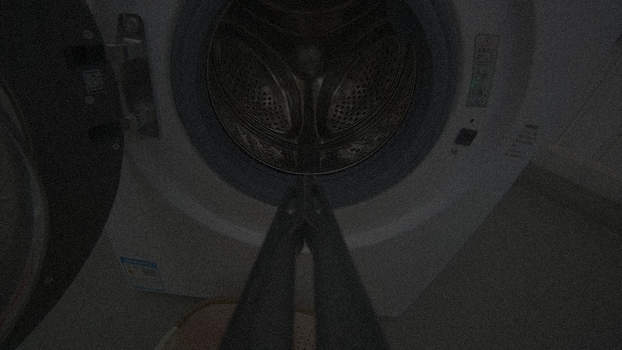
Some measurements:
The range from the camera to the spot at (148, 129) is thirty-one centimetres.
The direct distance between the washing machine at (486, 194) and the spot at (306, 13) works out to fifty-three centimetres.
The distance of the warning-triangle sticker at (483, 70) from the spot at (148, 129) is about forty-two centimetres.
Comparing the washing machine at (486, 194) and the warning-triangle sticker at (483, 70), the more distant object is the washing machine.
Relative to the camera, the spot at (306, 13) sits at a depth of fifty-six centimetres.
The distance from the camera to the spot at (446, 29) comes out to twenty-five centimetres.
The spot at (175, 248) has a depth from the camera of forty-two centimetres.
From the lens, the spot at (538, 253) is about eighty-seven centimetres away.
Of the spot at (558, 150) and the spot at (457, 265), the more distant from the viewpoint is the spot at (558, 150).
